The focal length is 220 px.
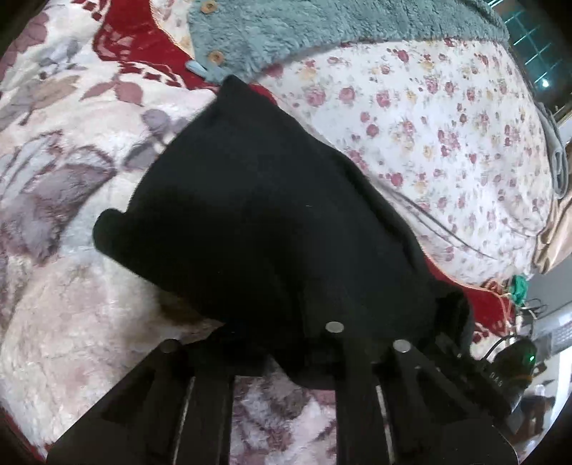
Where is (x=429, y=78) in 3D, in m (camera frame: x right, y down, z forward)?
(0.259, -0.276, 0.250)

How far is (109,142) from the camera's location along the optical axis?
0.092m

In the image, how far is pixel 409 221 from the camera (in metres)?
0.367

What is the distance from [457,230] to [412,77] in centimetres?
31.3

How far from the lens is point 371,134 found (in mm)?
299

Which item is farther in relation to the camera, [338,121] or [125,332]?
[338,121]

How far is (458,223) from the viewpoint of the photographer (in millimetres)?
351

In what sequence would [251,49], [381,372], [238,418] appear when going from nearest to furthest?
1. [381,372]
2. [238,418]
3. [251,49]

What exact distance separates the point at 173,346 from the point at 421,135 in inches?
16.32

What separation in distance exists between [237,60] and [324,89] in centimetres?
13.7

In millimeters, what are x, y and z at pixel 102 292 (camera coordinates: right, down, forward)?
(-86, 27, 75)

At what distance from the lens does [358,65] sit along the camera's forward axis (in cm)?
25.3

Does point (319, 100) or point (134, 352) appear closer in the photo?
point (134, 352)

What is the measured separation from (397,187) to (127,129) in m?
0.369

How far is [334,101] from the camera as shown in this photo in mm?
281

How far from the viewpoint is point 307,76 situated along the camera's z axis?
26.5 cm

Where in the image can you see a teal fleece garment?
(304, 32)

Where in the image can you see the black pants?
(257,222)

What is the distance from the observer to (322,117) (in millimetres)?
295
